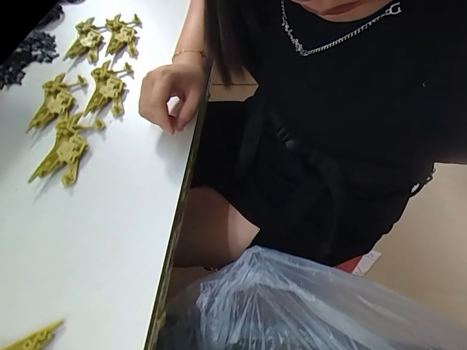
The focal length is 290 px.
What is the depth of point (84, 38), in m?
0.462
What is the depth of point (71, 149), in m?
0.358
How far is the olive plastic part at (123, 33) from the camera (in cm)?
46.9
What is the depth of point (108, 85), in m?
0.402
